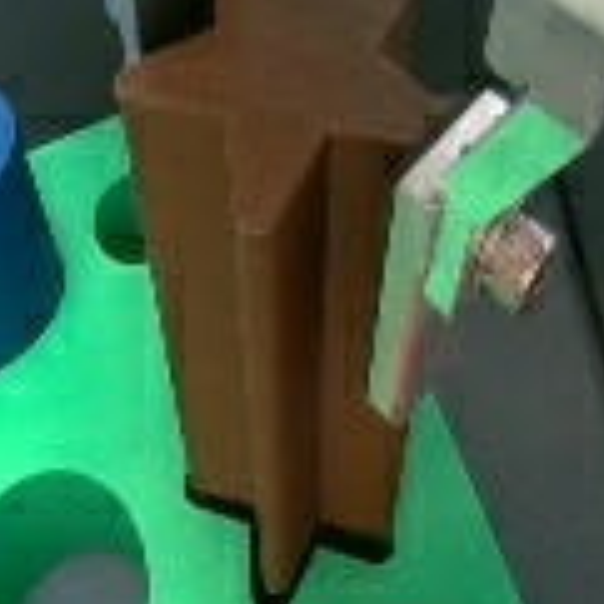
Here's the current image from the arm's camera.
Tell me if pixel [187, 167] is nearer to the camera than 20 cm. Answer yes or no. Answer: yes
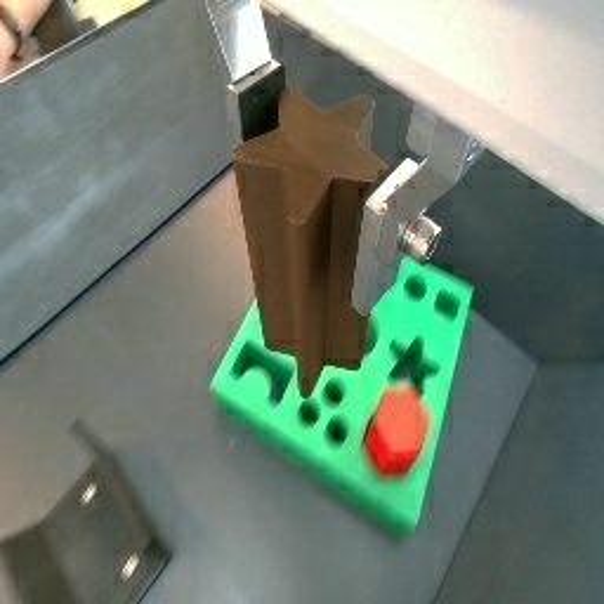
Tell me if pixel [289, 576] is nearer to the camera than 80 cm. Answer yes or no. Answer: yes
